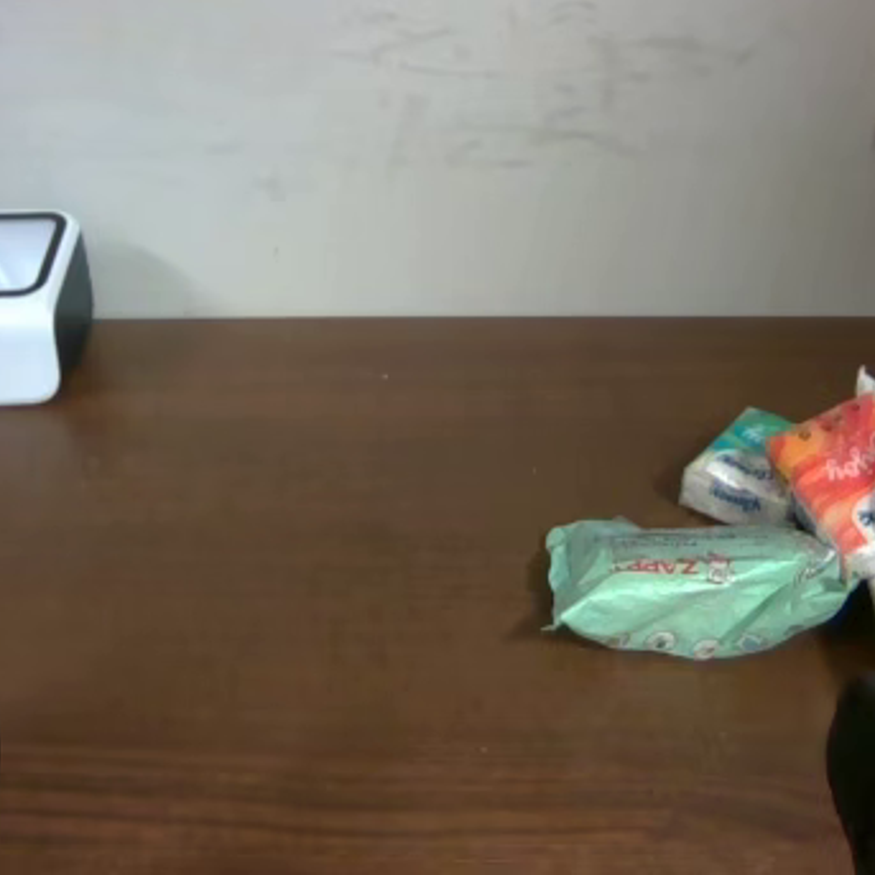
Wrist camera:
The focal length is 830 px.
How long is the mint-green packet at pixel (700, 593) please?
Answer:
11.1 cm.
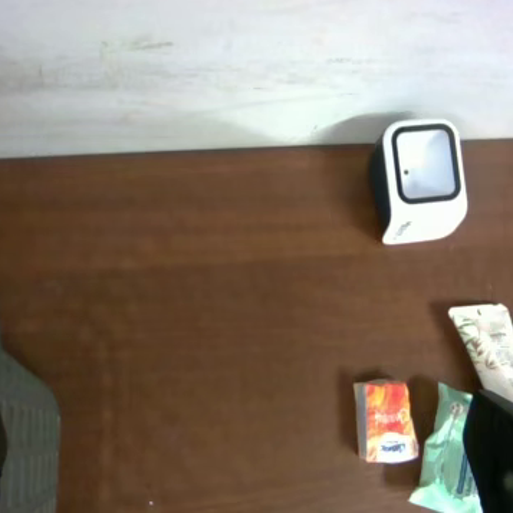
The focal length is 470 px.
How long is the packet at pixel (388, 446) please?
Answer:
7.8 cm.
